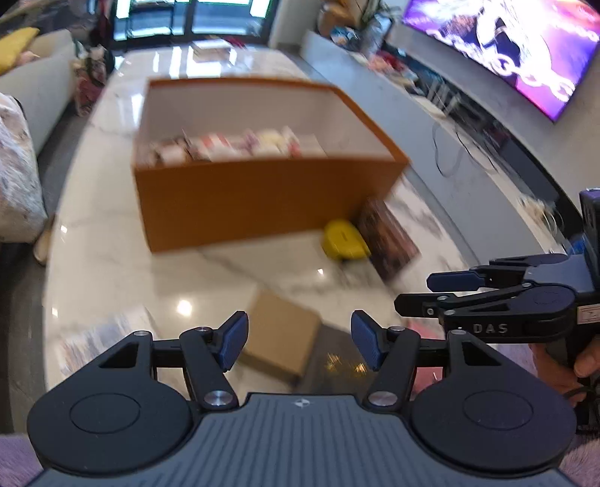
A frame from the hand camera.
Input: Is the tan cardboard box seen at x=281, y=329 to the left or right of the brown flat box seen at x=390, y=239 in the image?
Output: left
Input: From where the camera sits, is the tan cardboard box seen at x=281, y=329 closer or farther than the yellow case seen at x=345, y=239?
Output: closer
Input: Is the yellow case seen at x=345, y=239 less than 2.9 centimetres wide? (Y/N)
Output: N
Input: If the robot picked up the open orange box seen at x=240, y=202, would it need to carry it left or right to reach the brown flat box seen at x=390, y=239?
Output: right
Input: To bring the open orange box seen at x=240, y=202 to the yellow case seen at x=345, y=239, is the motion to the right or to the left in the image?
Output: right
Input: The brown flat box seen at x=390, y=239 stays where it is. Does the tan cardboard box seen at x=281, y=329 need to move up or down in the image to get there?
Output: up
Input: In this photo, which way must the open orange box seen at x=240, y=202 travel vertically to reach the tan cardboard box seen at x=281, y=329: up or down?
Output: down
